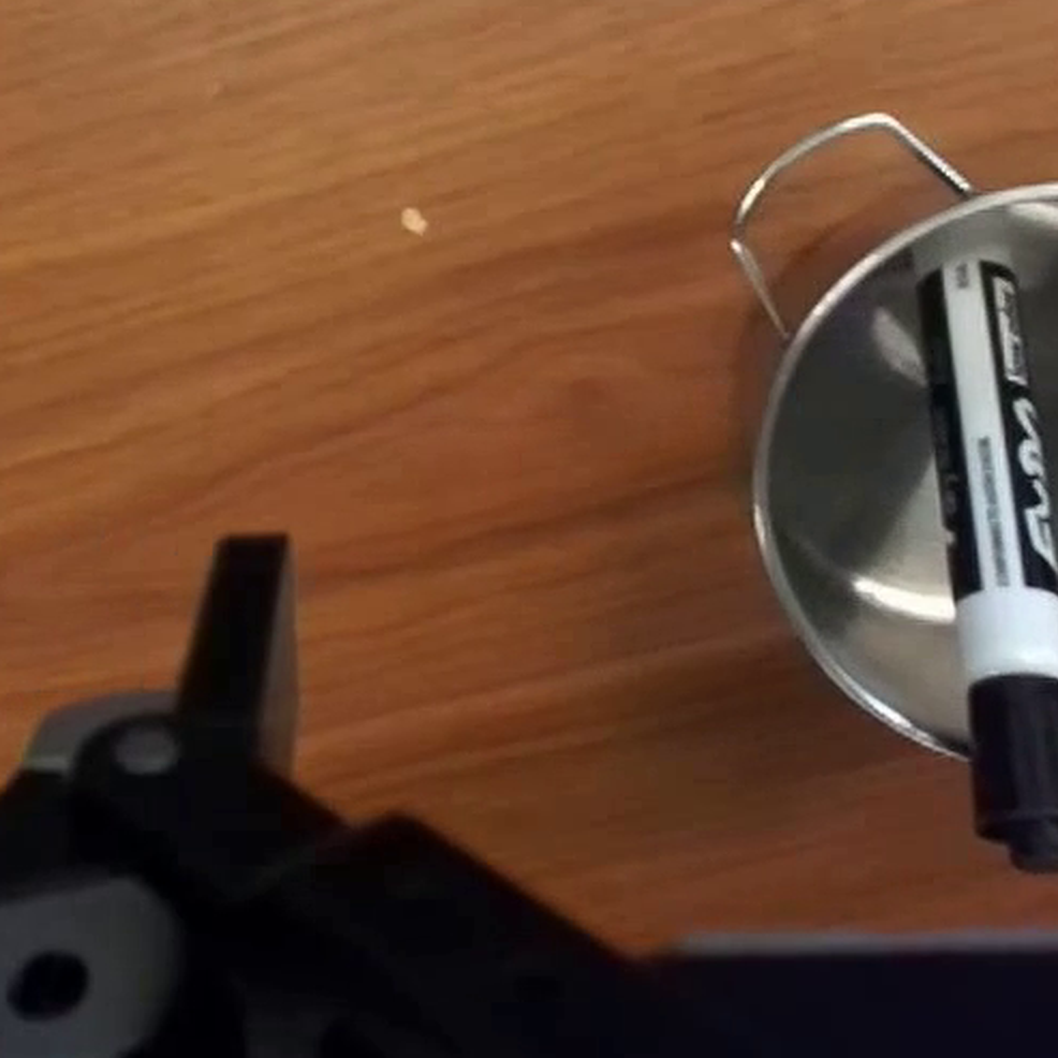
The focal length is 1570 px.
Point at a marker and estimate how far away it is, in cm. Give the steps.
Pixel: (1029, 780)
Edge pixels: (952, 572), (1056, 558)
Size in pixels = sqrt((1056 - 952)^2 + (572 - 558)^2) = 105 px
Real size ≈ 1.7 cm
Depth = focal length * real size / size in pixels = 1570 * 1.7 / 105 = 25.4 cm
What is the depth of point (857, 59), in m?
0.311
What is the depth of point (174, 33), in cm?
32.2
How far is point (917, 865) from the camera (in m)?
0.339
